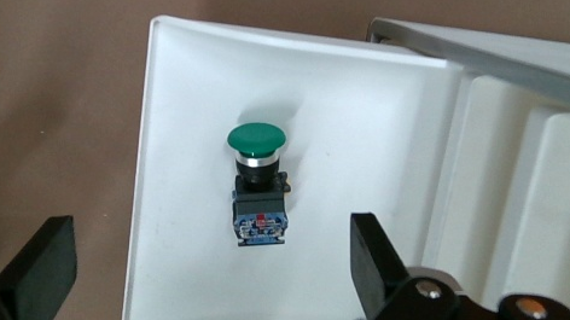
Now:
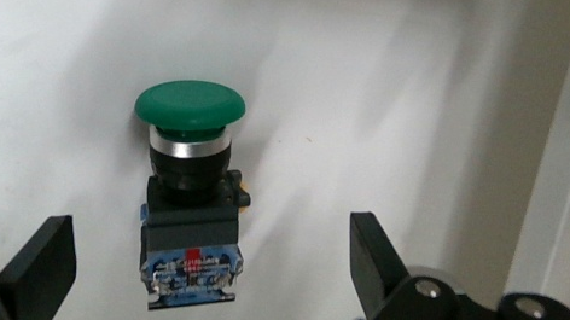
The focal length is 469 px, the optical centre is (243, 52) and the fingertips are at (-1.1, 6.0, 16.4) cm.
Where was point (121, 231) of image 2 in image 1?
[222, 204]
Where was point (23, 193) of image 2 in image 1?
[169, 184]
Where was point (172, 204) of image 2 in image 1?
[248, 190]
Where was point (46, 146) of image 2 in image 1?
[181, 159]
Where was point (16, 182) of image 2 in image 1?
[166, 178]
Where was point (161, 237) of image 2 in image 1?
[243, 207]
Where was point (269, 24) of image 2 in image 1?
[301, 90]
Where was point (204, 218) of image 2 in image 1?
[265, 198]
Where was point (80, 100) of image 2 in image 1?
[198, 134]
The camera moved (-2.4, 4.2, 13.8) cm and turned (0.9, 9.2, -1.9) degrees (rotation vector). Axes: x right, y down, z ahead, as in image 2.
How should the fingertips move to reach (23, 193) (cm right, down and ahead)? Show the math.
In image 1: (169, 184)
Lens distortion: small
Without the rotation = (169, 184) rotated by (-0.9, -9.2, 1.9) degrees = (84, 194)
Shift in x = 84 − 23 = 61 px
Pixels from centre = 84 − 243 = -159 px
Depth = (focal length × move right − pixels from centre × move ahead) ÷ shift = (469 × (-2.4) − (-159) × 13.8) ÷ 61 = (-1125.6 − (-2194.2)) ÷ 61 = 1068.6 ÷ 61 = 17.5 cm
Right of the camera = (x − centre x) × depth ÷ focal length = (23 − 243) × 17.5 ÷ 469 = -8.2 cm
Down from the camera = (y − centre y) × depth ÷ focal length = (193 − 52) × 17.5 ÷ 469 = 5.3 cm
From the fingertips = (right, down, depth) − fingertips = (-8.2, 5.3, 17.5) − (-1.1, 6.0, 16.4) = (-7.1, -0.7, 1.1) cm
Is that point where the fingertips would close? no
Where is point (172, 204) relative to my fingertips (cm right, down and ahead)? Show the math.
In image 1: (248, 190)
Lens distortion: small
Without the rotation = (248, 190) rotated by (-0.9, -9.2, 1.9) degrees = (167, 199)
Shift in x = 167 − 172 = -5 px, too small to triangulate
Estimated depth ≈ 16.4 cm
Right of the camera = (x − centre x) × depth ÷ focal length = (172 − 243) × 16.4 ÷ 469 = -2.5 cm
Down from the camera = (y − centre y) × depth ÷ focal length = (204 − 52) × 16.4 ÷ 469 = 5.3 cm
From the fingertips = (right, down, depth) − fingertips = (-2.5, 5.3, 16.4) − (-1.1, 6.0, 16.4) = (-1.4, -0.7, 0.0) cm
Is that point where the fingertips would close? yes
